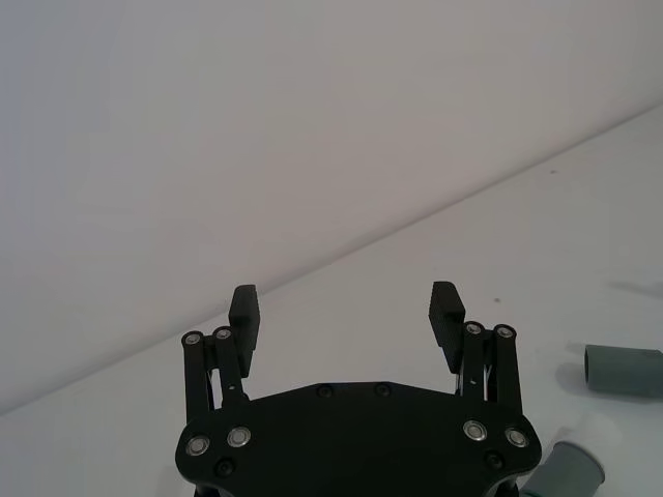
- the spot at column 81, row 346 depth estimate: 29.6 cm.
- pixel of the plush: Not in frame.
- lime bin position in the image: Lime bin not visible.
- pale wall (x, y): column 260, row 124
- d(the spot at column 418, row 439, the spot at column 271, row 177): 27.5 cm.
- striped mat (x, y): No striped mat in this image.
